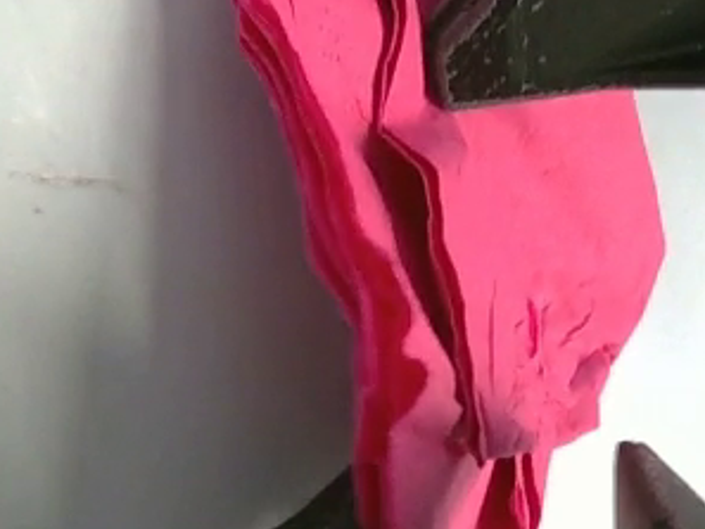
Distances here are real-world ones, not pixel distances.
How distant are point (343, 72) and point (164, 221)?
3.3 centimetres

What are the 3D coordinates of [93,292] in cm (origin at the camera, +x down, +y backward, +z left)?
(0.4, -11.5, 3.0)

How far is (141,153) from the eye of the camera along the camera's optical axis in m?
0.12

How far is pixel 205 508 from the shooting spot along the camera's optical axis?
0.13 meters

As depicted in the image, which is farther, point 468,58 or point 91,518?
point 468,58

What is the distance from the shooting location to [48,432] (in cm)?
11.1

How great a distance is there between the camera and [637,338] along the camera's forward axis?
10.04 inches

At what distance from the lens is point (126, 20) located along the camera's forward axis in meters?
0.12

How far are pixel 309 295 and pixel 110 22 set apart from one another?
0.05m

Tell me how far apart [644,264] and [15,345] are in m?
0.15

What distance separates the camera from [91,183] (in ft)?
0.37

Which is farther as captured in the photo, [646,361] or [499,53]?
[646,361]

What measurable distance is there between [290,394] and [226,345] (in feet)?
0.05

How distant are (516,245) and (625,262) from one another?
0.148ft

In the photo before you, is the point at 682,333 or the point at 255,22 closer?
the point at 255,22

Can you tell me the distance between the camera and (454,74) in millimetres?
152

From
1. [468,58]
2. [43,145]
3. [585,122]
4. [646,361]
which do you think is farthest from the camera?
[646,361]

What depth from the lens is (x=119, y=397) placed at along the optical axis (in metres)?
0.12

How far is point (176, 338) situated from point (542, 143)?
8.7 cm

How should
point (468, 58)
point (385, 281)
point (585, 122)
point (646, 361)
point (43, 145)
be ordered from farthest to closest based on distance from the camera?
point (646, 361) > point (585, 122) > point (468, 58) > point (385, 281) > point (43, 145)

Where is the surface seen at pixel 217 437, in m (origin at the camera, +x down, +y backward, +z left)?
(0.024, -0.132, 0.018)

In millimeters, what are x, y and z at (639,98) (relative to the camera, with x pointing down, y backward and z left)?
(-44, -238, -75)

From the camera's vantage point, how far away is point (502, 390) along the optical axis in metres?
0.15
